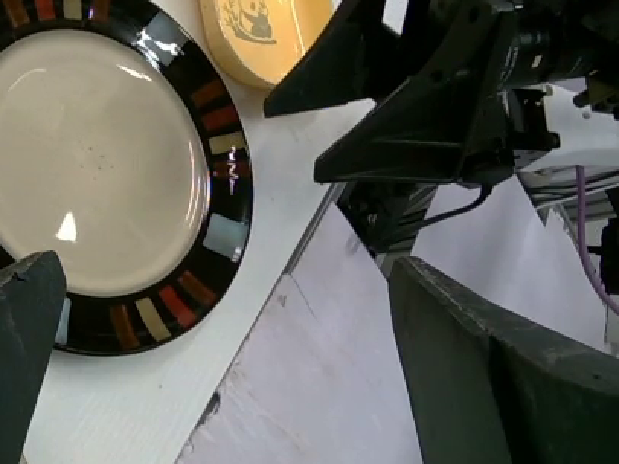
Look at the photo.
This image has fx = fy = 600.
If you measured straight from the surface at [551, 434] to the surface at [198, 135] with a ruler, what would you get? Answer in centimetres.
The actual distance between the surface at [551, 434] and the surface at [198, 135] is close to 35.8 centimetres.
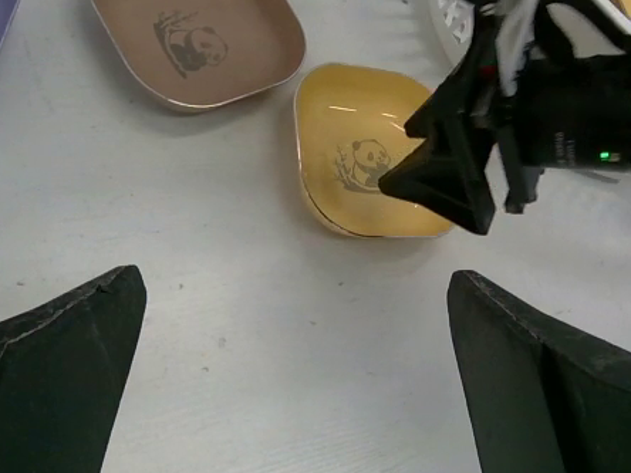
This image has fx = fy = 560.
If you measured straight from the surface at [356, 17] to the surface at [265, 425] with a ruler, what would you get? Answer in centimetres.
The actual distance between the surface at [356, 17] and the surface at [265, 425] is close to 35.8 centimetres.
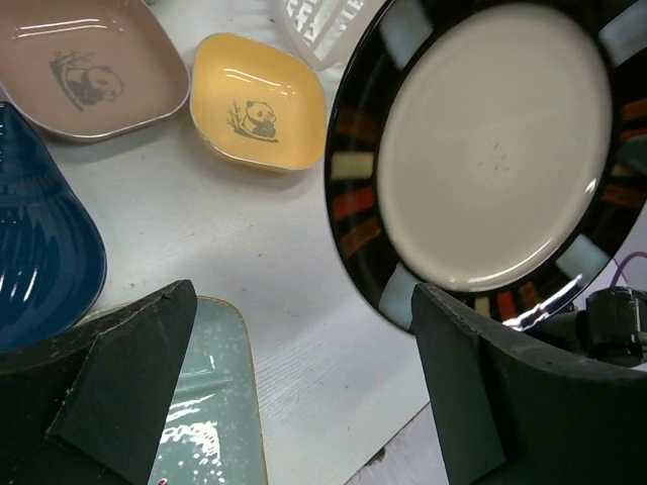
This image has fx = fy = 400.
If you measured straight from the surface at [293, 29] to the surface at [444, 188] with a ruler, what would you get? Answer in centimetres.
The actual distance between the surface at [293, 29] and the surface at [444, 188] is close to 36.0 centimetres.
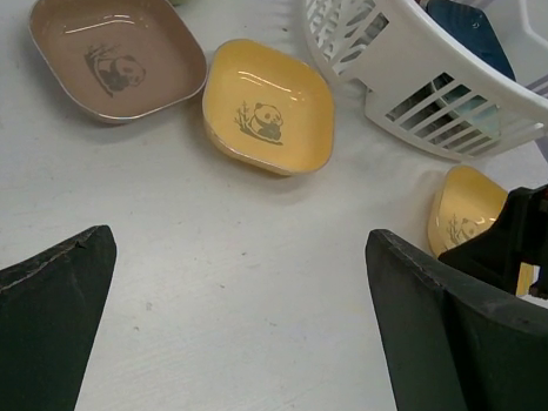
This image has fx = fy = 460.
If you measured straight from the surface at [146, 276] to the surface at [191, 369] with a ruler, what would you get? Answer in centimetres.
The actual distance between the surface at [146, 276] and the surface at [191, 369] is close to 8.2 centimetres.
